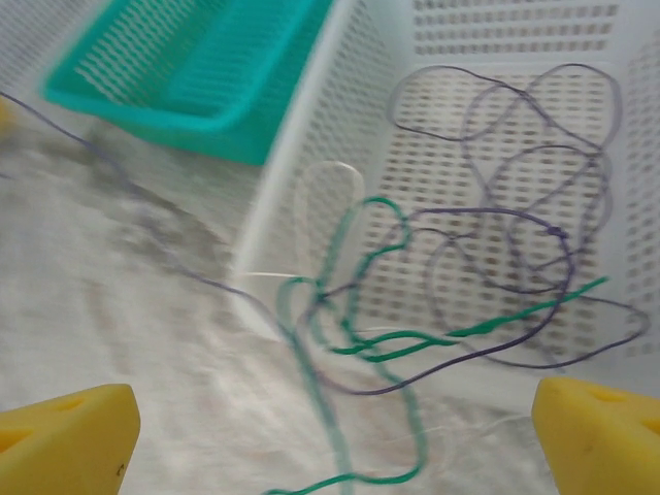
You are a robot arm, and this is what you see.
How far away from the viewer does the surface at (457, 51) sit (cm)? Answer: The depth is 38.3 centimetres.
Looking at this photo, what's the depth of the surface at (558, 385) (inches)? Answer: Around 3.4 inches.
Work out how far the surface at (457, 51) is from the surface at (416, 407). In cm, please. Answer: Somewhere around 32.4 centimetres.
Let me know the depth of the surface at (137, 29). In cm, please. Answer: 46.4 centimetres or so.
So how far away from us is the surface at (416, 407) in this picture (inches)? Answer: Roughly 11.0 inches.
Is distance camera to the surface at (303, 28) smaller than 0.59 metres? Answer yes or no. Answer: Yes
